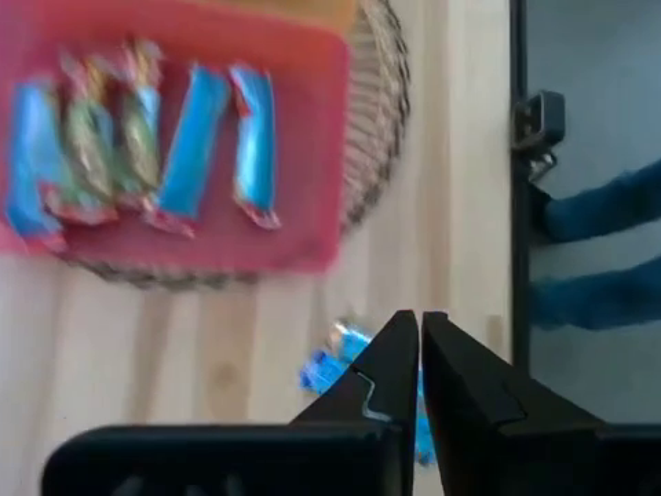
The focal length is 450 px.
Nearer to camera: the spot at pixel (657, 411), or the spot at pixel (156, 342)?
The spot at pixel (156, 342).
From the camera, how far is the spot at pixel (450, 267)? No need to be exact.
0.40 meters.
Of the spot at pixel (602, 131) and the spot at pixel (171, 317), which lies nearer to the camera?
The spot at pixel (171, 317).
distance from the spot at pixel (602, 131) to the spot at pixel (171, 317)? No need to be exact.
1.61 meters.
